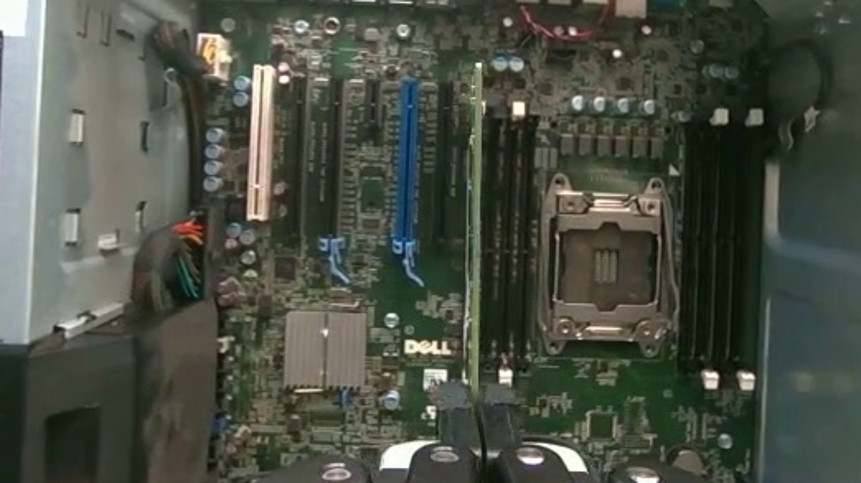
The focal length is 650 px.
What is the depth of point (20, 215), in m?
0.223
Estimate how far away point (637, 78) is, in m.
0.376
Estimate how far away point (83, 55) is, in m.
0.252
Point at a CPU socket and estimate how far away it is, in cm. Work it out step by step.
Location: (604, 279)
Endpoints: (604, 341), (611, 193)
Span in the image = √((611 - 604)² + (341 - 193)²) = 148 px
Real span ≈ 8.4 cm
Distance from the camera = focal length · real span / span in the image = 650 · 8.4 / 148 = 36.9 cm
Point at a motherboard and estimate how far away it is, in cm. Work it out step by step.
Location: (495, 192)
Endpoints: (208, 232), (752, 232)
Span in the image = 752 - 208 = 544 px
Real span ≈ 30.8 cm
Distance from the camera = focal length · real span / span in the image = 650 · 30.8 / 544 = 36.8 cm
